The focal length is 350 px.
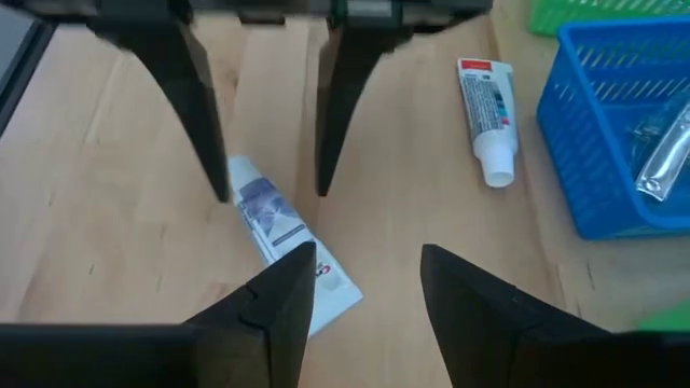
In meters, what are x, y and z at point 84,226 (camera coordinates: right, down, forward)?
(-0.147, 0.017, 0.198)

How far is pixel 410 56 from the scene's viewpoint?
0.816ft

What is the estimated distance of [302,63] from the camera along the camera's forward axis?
248mm

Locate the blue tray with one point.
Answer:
[609, 129]

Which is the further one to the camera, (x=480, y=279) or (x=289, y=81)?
(x=289, y=81)

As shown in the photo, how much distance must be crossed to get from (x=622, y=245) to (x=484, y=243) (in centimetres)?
7.5

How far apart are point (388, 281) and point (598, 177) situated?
0.111 meters

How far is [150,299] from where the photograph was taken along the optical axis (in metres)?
0.180

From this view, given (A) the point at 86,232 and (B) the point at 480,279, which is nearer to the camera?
(B) the point at 480,279

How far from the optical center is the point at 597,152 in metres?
0.159

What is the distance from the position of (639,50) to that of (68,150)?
1.127 feet

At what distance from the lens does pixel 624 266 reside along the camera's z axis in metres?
0.184

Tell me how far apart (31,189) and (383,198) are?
211mm

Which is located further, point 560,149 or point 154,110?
point 154,110

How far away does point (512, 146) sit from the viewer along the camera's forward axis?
0.640ft

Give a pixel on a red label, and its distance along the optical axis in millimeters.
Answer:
(475,65), 241 millimeters

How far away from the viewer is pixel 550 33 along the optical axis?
0.821ft

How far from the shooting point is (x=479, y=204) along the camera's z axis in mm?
200

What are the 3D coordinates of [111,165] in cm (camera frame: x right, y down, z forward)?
(-14.3, -1.9, 21.5)
